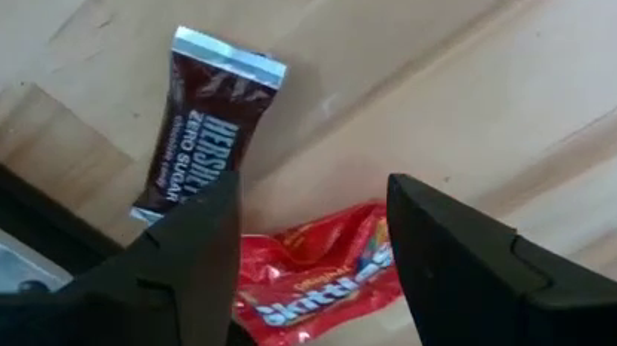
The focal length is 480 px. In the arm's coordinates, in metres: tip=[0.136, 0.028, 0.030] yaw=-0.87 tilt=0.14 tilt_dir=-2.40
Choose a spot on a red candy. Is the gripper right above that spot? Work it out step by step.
Red candy: pixel (318, 278)
Spot straight below the gripper: (304, 108)
Error right in the image ≈ 0.005 m
Error up in the image ≈ -0.054 m
Image right, in the arm's axes = (cos(yaw), sin(yaw)) = (cos(-0.87), sin(-0.87)) = (0.645, -0.764)
Image up, in the arm's axes = (-sin(yaw), cos(yaw)) = (0.764, 0.645)
Move = error right * image right + error up * image up = 0.005 * (0.645, -0.764) + (-0.054) * (0.764, 0.645) = (-0.038, -0.039) m
Target = tip + move = (0.136, 0.028) + (-0.038, -0.039) = (0.098, -0.011) m
Distance to move = sqrt((-0.038)^2 + (-0.039)^2) = 0.054 m
Lined up (within 0.02 m)? 0.054 >= 0.02, so no
